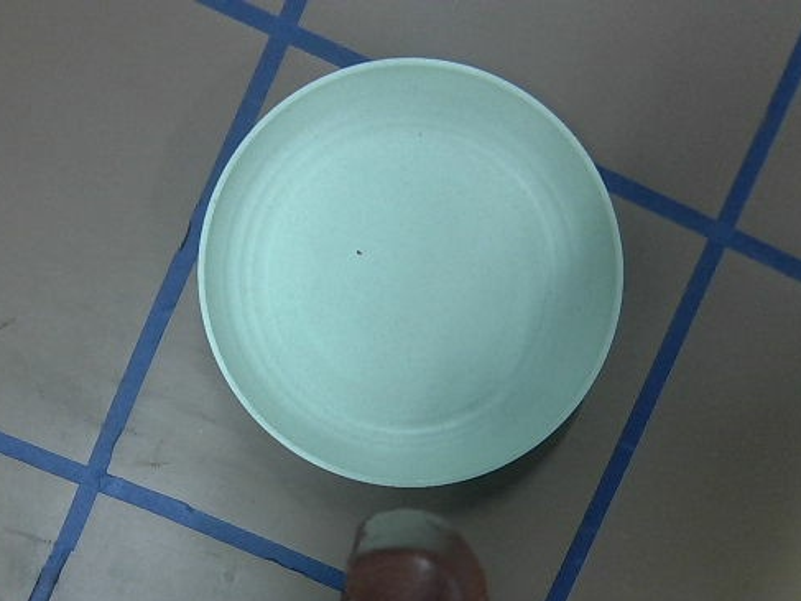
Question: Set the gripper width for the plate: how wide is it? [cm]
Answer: 20.1

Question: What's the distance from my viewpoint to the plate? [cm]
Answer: 37.6

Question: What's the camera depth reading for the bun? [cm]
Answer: 14.5

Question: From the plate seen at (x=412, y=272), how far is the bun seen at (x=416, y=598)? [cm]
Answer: 25.2

